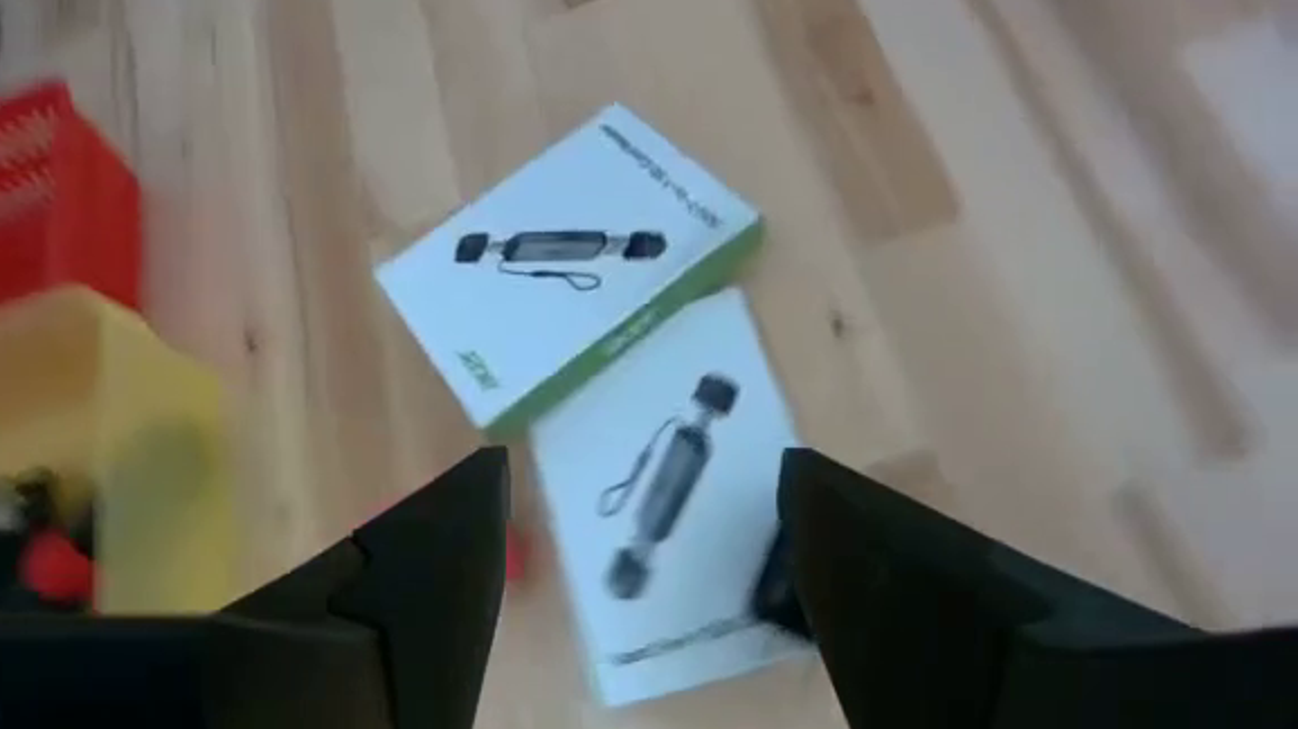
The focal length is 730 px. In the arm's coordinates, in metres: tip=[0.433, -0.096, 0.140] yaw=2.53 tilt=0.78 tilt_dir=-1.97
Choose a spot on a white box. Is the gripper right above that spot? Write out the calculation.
White box: pixel (610, 217)
Spot straight below the gripper: (704, 575)
Gap right in the picture ~ -0.023 m
Gap up in the picture ~ 0.120 m
Picture right, in the arm's axes = (cos(yaw), sin(yaw)) = (cos(2.53), sin(2.53)) = (-0.819, 0.574)
Picture up, in the arm's axes = (-sin(yaw), cos(yaw)) = (-0.574, -0.819)
Move = gap right * picture right + gap up * picture up = -0.023 * (-0.819, 0.574) + 0.120 * (-0.574, -0.819) = (-0.050, -0.111) m
Goal = tip + move = (0.433, -0.096) + (-0.050, -0.111) = (0.383, -0.207) m
Distance to move = sqrt((-0.050)**2 + (-0.111)**2) = 0.122 m
Lined up (within 0.02 m)? 0.122 >= 0.02, so no
